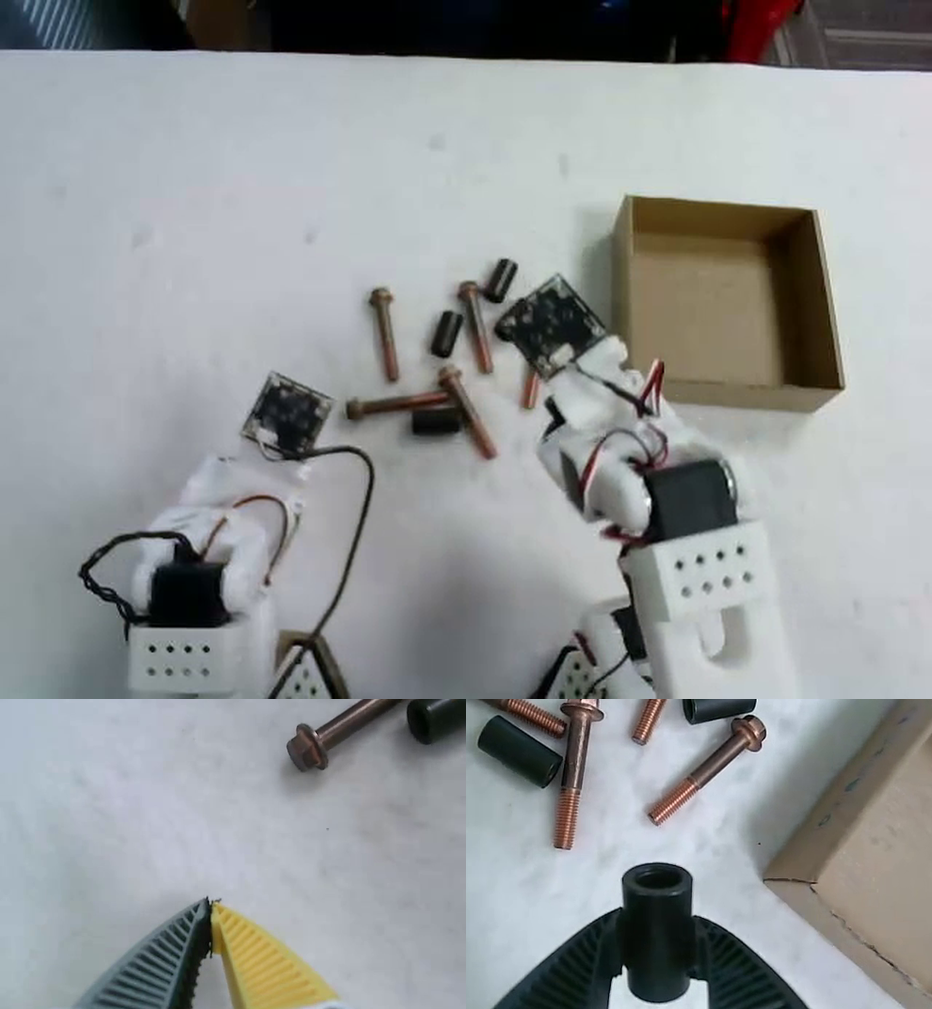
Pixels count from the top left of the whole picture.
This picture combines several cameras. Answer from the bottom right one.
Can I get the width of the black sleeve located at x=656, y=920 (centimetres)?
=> 2.3 cm
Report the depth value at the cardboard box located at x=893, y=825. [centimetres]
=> 24.4 cm
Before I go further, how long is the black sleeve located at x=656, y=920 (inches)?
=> 1.7 in
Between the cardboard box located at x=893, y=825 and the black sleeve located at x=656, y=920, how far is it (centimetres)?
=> 18.5 cm
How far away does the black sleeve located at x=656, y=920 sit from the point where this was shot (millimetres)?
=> 118 mm
